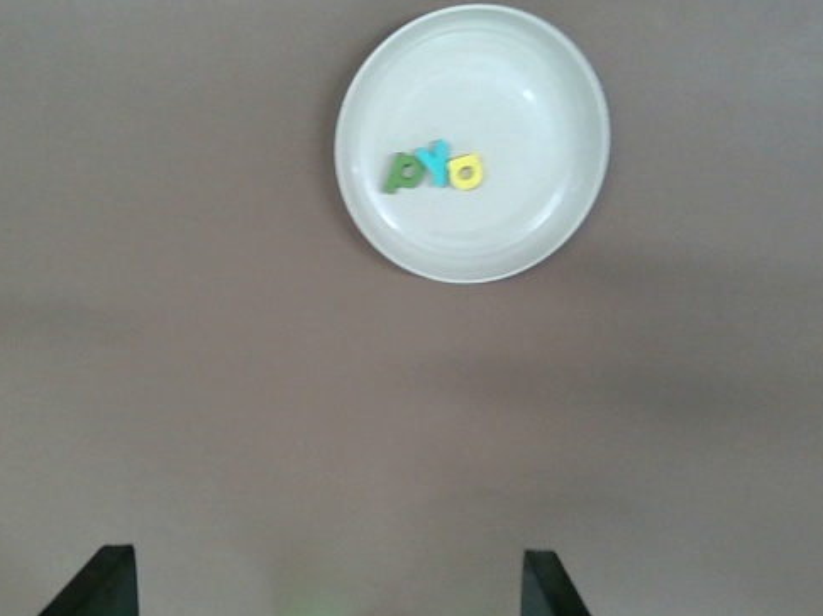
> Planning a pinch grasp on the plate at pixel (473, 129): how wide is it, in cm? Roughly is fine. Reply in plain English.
The width of the plate at pixel (473, 129) is 20 cm.
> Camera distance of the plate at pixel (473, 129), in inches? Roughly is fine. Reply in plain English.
From the lens, the plate at pixel (473, 129) is about 19 in away.
